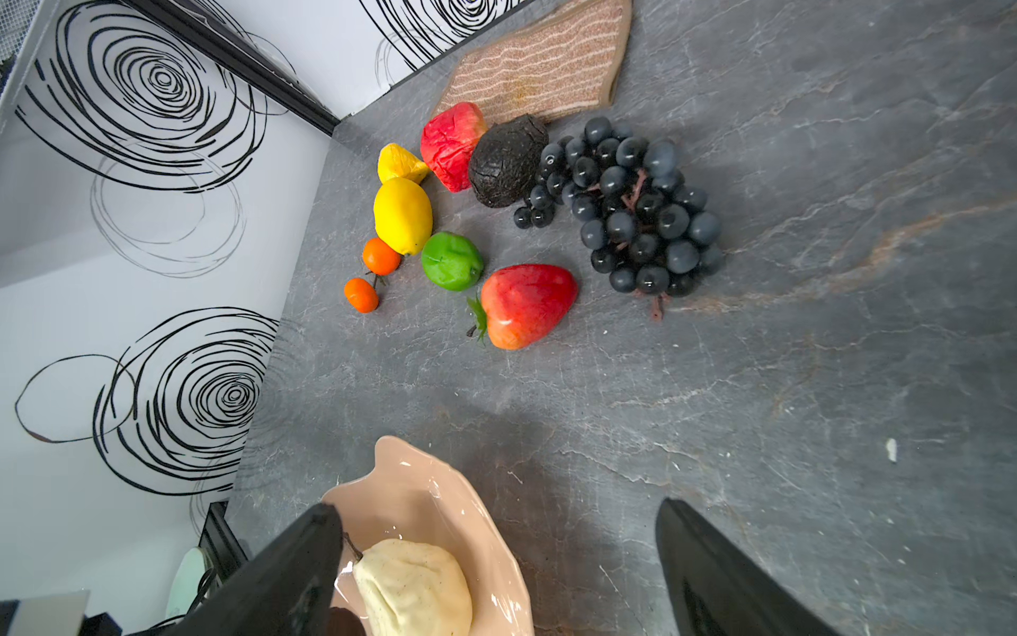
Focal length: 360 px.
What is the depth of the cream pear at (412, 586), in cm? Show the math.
Physical size ≈ 7.3 cm
Edges: (357, 586), (468, 586)
Apparent size = 468 - 357 = 111 px
Depth = focal length × physical size / apparent size = 360 × 7.3 / 111 = 23.7 cm
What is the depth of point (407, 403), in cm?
37.1
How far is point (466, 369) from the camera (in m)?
0.33
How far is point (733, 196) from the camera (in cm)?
22.0
